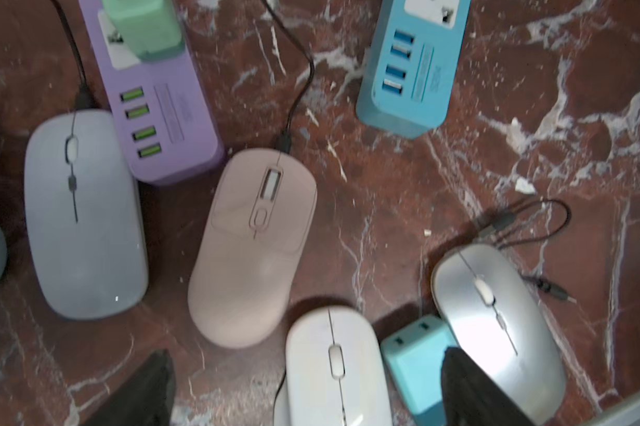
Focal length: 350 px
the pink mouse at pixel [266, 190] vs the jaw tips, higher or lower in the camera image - higher
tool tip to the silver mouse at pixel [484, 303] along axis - 0.093 m
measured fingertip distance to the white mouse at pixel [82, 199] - 0.158 m
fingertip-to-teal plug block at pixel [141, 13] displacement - left by 0.073 m, up by 0.076 m and forward by 0.104 m
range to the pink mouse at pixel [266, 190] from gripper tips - 0.113 m
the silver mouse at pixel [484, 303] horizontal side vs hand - right
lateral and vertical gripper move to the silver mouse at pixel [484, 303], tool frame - right by 0.108 m and down by 0.076 m
